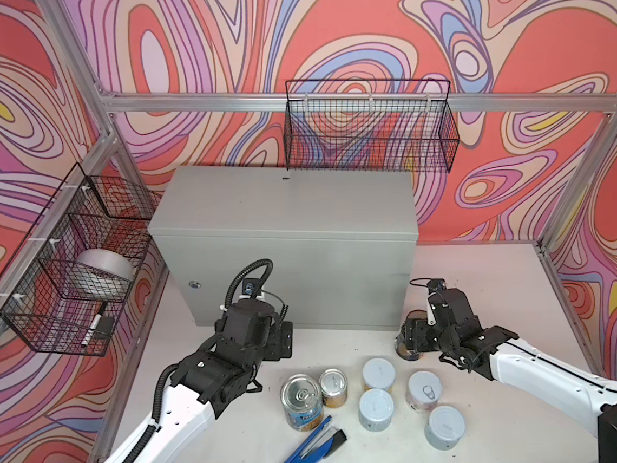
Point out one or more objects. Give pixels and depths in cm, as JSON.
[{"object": "white tape roll", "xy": [96, 272], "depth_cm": 70.4}]
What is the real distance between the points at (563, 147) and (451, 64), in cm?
39.3
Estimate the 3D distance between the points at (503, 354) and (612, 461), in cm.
18.5
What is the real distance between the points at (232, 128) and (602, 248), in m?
0.991
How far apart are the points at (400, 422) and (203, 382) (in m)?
0.519
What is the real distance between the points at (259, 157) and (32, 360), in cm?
68.0
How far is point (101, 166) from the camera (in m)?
0.880
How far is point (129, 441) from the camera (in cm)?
45.4
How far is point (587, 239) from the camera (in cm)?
108.5
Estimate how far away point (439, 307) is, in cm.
70.1
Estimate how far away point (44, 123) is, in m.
0.763
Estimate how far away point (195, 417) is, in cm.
48.6
